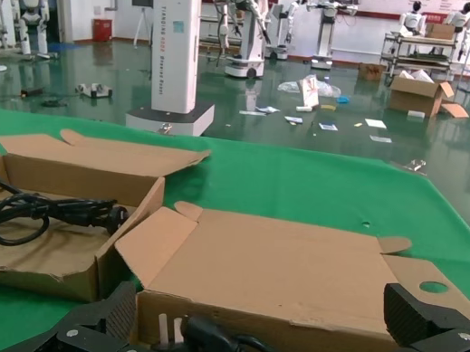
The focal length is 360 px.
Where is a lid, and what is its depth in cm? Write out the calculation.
Position in the image: (102, 156)
Endpoints: (1, 144), (187, 165)
Apparent size = √((187 - 1)² + (165 - 144)²) = 187 px
Real size ≈ 28.1 cm
Depth = focal length · real size / apparent size = 360 · 28.1 / 187 = 54.1 cm
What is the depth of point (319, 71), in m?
6.430
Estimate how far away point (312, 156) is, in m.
0.721
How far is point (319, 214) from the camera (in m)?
0.519
